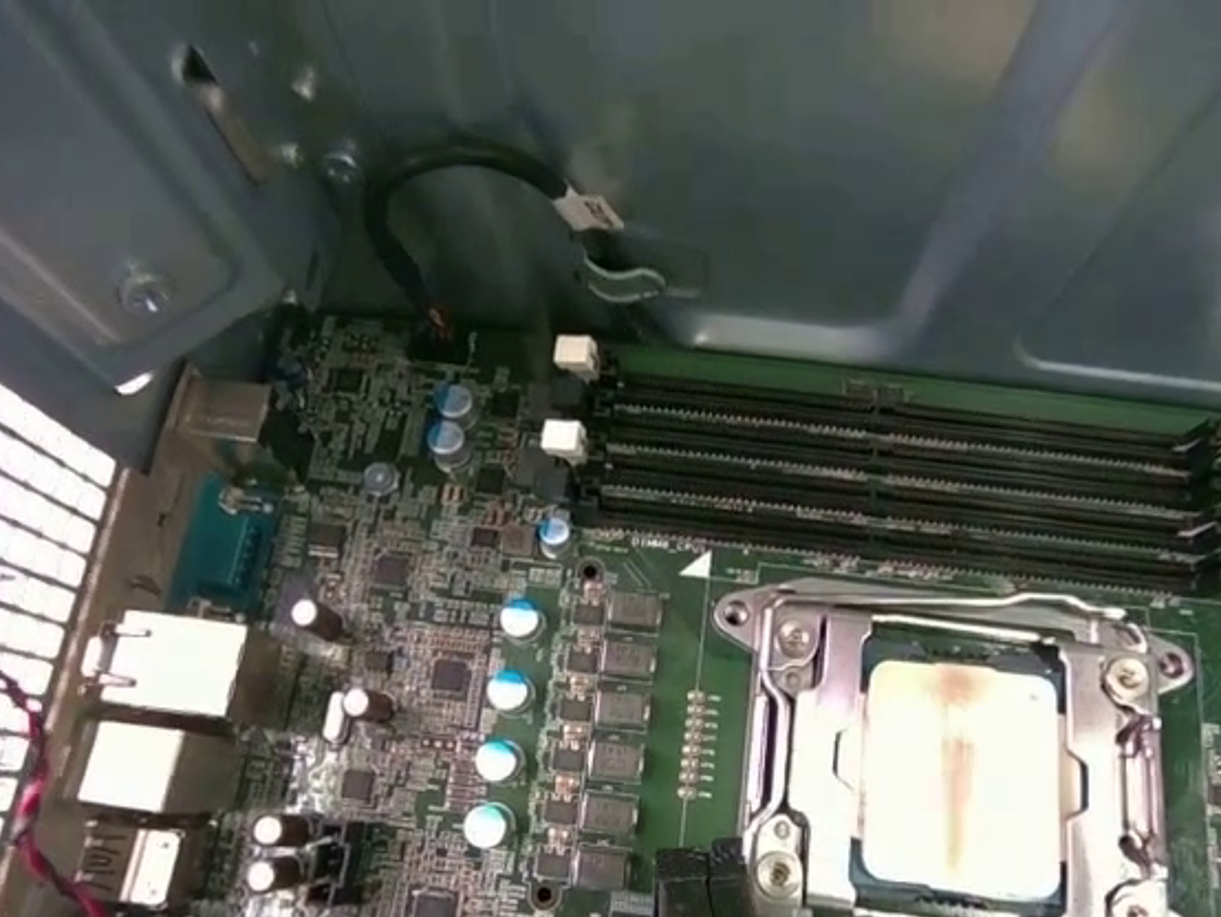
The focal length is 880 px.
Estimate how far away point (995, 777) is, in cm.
17.1
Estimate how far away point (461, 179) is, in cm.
15.9
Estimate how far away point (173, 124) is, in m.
0.120
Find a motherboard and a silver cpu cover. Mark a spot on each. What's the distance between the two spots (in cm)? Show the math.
Motherboard: at (514, 695), depth ≈ 17.4 cm
Silver cpu cover: at (955, 761), depth ≈ 17.2 cm
Offset across the image ≈ 8.8 cm
Depth offset = 17.4 - 17.2 = 0.2 cm
Distance = √(offset across the image² + depth offset²) = √(8.8² + 0.2²) = 8.8 cm
